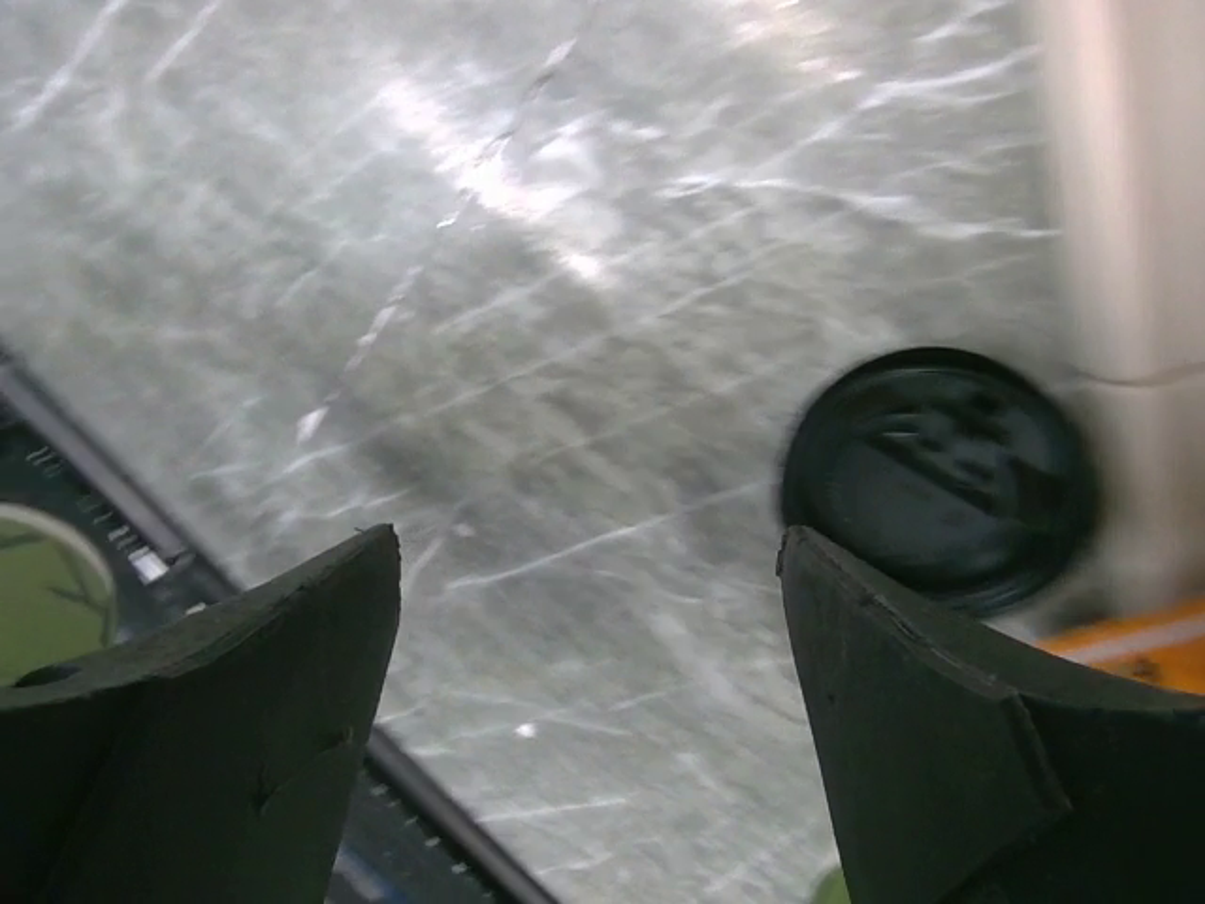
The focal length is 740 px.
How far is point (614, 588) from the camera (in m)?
0.315
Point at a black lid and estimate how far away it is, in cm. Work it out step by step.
Pixel: (934, 462)
Edge pixels: (813, 402), (1083, 544)
Span in pixels = sqrt((1083 - 813)**2 + (544 - 402)**2) = 305 px
Physical span ~ 9.0 cm
Distance from the camera = focal length * physical span / span in pixels = 740 * 9.0 / 305 = 21.8 cm
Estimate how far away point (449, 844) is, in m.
0.411
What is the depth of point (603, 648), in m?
0.328
